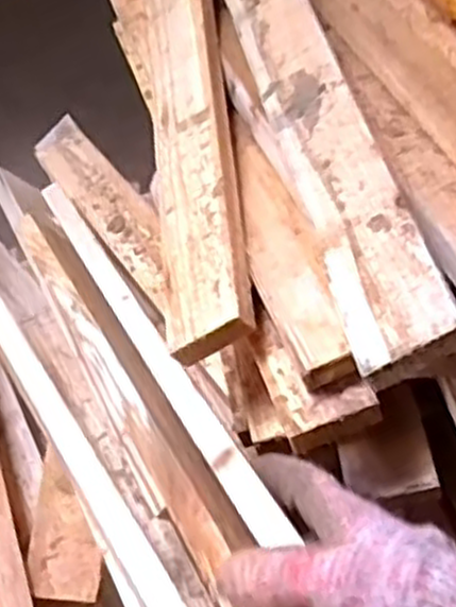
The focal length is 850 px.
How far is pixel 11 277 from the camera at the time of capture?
32.85 inches

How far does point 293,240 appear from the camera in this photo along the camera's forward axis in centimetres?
52.2

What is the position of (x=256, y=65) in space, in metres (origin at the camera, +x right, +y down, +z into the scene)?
(0.019, -0.159, 0.587)

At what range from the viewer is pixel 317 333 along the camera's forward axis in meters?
0.47

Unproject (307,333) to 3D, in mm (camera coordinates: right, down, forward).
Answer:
(44, 17, 470)

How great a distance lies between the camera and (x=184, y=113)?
608 millimetres

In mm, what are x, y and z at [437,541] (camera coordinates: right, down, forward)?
(93, 106, 372)

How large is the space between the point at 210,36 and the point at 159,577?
402mm

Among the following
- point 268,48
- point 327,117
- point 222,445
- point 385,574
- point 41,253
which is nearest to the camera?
point 385,574

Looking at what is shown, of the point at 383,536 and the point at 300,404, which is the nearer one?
the point at 383,536

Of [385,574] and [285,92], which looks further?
[285,92]

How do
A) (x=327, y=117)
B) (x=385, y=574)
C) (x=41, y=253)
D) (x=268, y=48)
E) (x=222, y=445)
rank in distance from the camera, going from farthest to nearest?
(x=41, y=253), (x=268, y=48), (x=327, y=117), (x=222, y=445), (x=385, y=574)

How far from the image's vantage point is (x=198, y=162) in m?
0.57

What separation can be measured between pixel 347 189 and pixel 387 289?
0.260 ft

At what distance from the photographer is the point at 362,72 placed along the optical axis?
0.59 metres

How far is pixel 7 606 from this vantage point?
0.53 metres

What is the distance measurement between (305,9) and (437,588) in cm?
40.3

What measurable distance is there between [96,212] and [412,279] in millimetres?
427

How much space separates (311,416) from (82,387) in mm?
257

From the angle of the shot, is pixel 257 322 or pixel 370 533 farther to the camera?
pixel 257 322

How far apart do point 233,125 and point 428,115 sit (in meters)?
0.15

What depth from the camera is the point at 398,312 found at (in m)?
0.41

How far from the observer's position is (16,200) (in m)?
0.86
